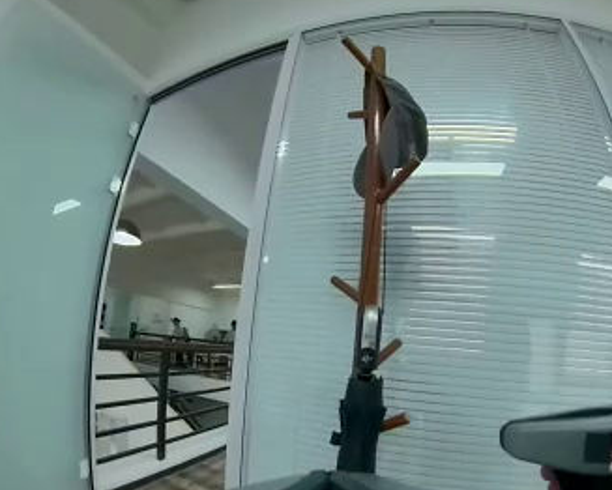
Looking at this photo, what's the depth of point (440,453)? Reply in plain English. About 49.2 centimetres from the camera.
How much farther than point (326,466) is point (154,141) from the camera? Reply in plain English. 121.4 centimetres, approximately.
Please report how much more distance separates the camera from point (184,472) than from point (289,234). Reply in plain English. Depth difference is 74.4 centimetres.
